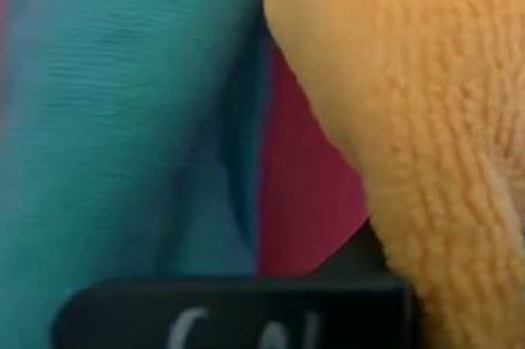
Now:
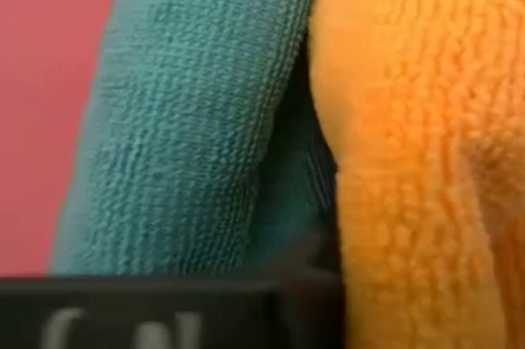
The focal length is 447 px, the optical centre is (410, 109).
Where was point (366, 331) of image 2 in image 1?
on the gripper
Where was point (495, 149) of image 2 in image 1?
moved
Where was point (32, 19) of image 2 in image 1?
out of view
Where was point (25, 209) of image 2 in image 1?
out of view
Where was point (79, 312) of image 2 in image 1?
on the gripper
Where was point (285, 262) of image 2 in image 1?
on the gripper
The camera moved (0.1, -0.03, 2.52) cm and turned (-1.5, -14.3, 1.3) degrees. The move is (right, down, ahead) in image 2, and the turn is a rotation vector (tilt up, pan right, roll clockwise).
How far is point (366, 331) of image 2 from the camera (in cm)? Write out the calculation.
In image 1: it moves with the camera, so can't triangulate
Depth by eye ≈ 6.3 cm
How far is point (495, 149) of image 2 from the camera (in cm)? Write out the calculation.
In image 1: it moved, so can't triangulate
Depth by eye ≈ 6.9 cm
